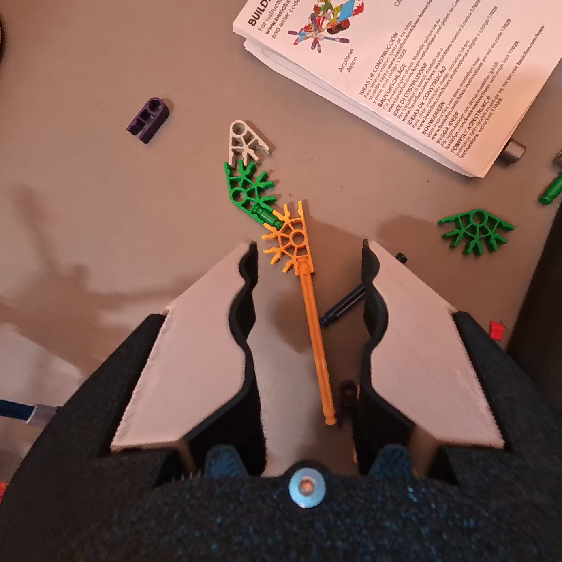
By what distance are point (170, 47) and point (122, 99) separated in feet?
0.126

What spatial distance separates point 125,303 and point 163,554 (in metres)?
0.155

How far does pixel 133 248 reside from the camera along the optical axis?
0.185m

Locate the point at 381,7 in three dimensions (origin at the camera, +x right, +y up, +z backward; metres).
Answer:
(0.051, 0.134, -0.154)

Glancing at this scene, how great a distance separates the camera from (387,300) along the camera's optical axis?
0.094m

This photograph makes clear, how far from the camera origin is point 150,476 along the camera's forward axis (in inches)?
2.33

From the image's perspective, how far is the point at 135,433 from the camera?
66mm

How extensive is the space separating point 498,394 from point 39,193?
0.227 m

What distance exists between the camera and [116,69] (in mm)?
186

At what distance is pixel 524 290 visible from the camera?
158mm

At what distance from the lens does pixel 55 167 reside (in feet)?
0.624

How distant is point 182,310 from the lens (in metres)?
0.097

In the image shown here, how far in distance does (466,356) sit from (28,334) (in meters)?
0.213

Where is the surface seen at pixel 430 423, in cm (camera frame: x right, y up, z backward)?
(3.0, -2.8, -6.2)

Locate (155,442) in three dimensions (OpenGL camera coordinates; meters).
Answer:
(-0.023, -0.030, -0.065)

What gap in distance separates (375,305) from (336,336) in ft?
0.243

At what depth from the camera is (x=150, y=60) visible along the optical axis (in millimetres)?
184
